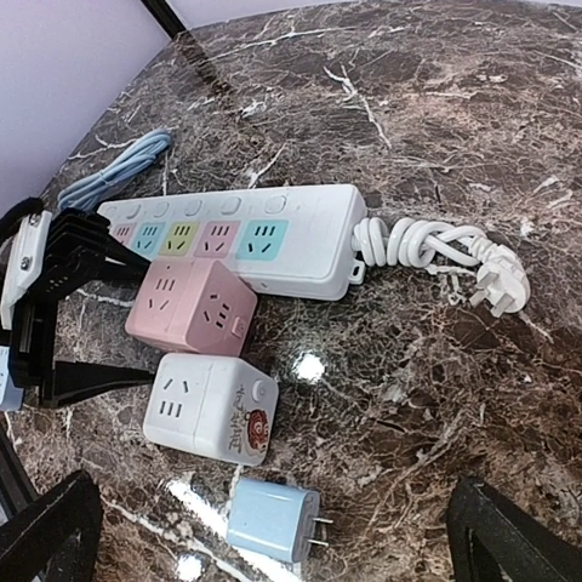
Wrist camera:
Question: If the arm on the image's left takes whichever of the two is further left, which does it take, the white plug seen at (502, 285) or the pink cube socket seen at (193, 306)?
Answer: the pink cube socket

Question: Measuring horizontal pixel position from the image's left edge, is the white power strip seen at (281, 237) nearer to that edge than the pink cube socket?
Answer: no

Question: Would someone who claims the white plug lies right of the image centre be mistaken?
Answer: no

